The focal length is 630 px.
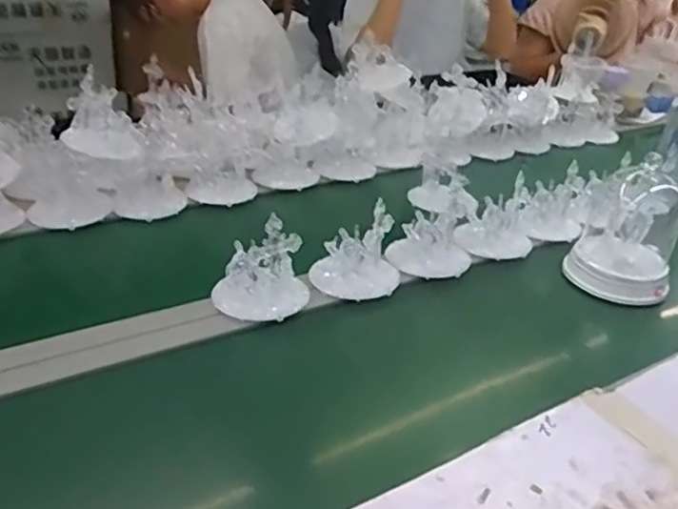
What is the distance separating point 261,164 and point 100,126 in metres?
0.307

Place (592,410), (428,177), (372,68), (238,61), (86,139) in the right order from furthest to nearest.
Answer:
1. (238,61)
2. (372,68)
3. (428,177)
4. (86,139)
5. (592,410)

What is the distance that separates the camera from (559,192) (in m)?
1.073

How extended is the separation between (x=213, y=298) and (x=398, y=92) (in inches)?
30.36

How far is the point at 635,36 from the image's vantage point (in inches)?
75.56

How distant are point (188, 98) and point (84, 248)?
360 millimetres

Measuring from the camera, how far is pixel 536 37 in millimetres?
2027

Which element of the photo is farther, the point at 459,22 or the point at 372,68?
the point at 459,22

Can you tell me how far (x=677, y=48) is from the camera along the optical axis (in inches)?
78.76

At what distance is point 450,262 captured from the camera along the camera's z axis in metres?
0.943

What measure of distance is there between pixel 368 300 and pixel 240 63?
2.997 ft

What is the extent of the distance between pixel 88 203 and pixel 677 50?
1868 millimetres

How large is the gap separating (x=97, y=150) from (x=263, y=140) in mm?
330

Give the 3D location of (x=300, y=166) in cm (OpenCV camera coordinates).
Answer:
(-7.5, -17.0, 121.2)

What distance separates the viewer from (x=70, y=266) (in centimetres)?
101.0

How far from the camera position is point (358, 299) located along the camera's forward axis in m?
0.871

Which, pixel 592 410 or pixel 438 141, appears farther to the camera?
pixel 438 141

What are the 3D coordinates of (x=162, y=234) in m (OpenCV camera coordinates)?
(-0.305, -0.034, 1.082)

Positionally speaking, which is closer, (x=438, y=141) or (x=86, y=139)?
(x=86, y=139)

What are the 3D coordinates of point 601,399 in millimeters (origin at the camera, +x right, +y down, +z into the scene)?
(301, 167, 718)

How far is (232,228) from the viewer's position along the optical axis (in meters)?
1.112

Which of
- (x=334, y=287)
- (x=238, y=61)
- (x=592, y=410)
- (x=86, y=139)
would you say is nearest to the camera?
(x=592, y=410)

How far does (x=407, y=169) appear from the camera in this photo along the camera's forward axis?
1.357 m
